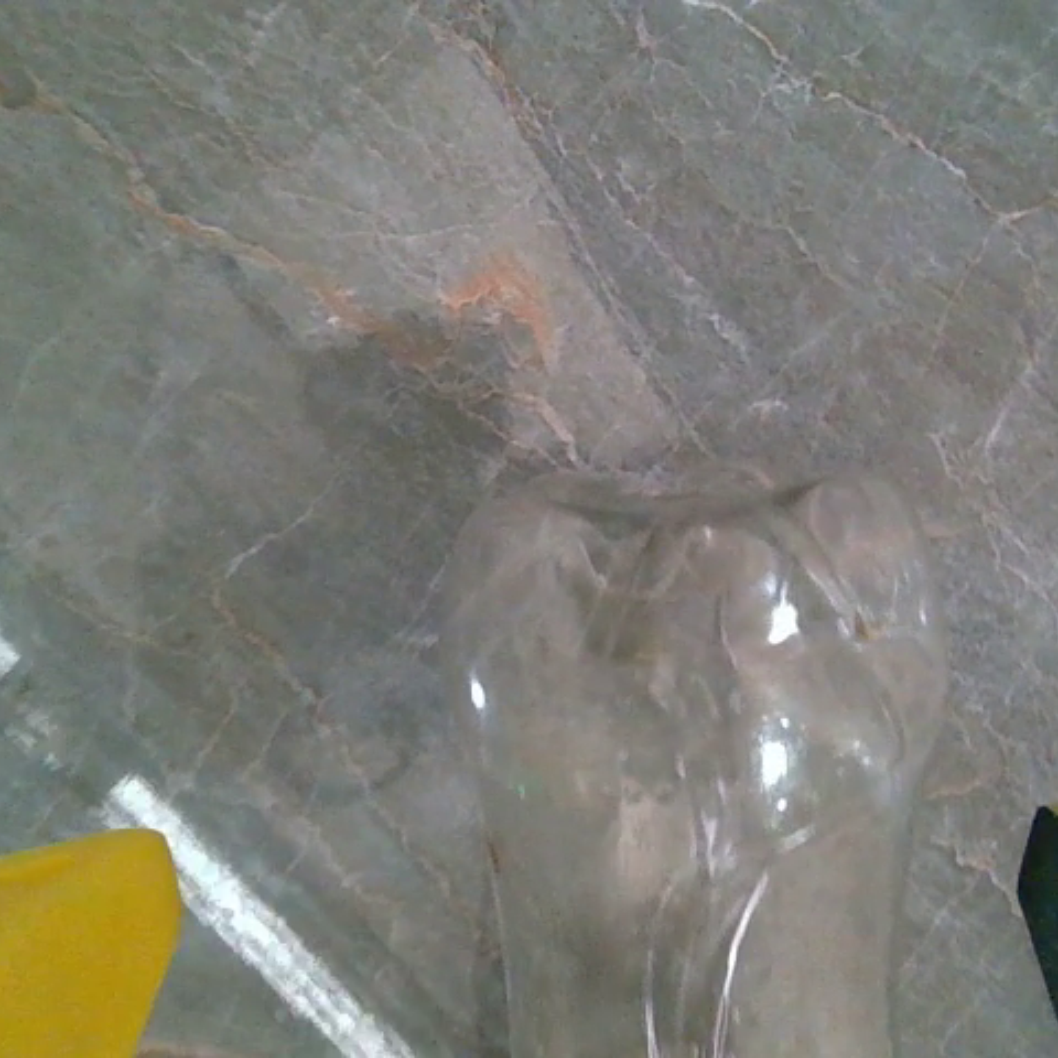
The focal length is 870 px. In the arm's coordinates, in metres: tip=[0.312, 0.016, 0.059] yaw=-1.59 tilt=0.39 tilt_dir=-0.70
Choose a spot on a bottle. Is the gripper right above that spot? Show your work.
Bottle: at (699, 673)
Going straight down, the gripper lands at: (534, 726)
Offset right in the image: about 0.024 m
Offset up in the image: about 0.007 m
Image right, in the arm's axes = (cos(yaw), sin(yaw)) = (cos(-1.59), sin(-1.59)) = (-0.019, -1.000)
Image up, in the arm's axes = (-sin(yaw), cos(yaw)) = (1.000, -0.019)
Move = offset right * image right + offset up * image up = 0.024 * (-0.019, -1.000) + 0.007 * (1.000, -0.019) = (0.007, -0.024) m
New position = tip + move = (0.312, 0.016) + (0.007, -0.024) = (0.319, -0.008) m
Distance to move = sqrt(0.007^2 + (-0.024)^2) = 0.025 m
Lined up (within 0.02 m)? 0.025 >= 0.02, so no
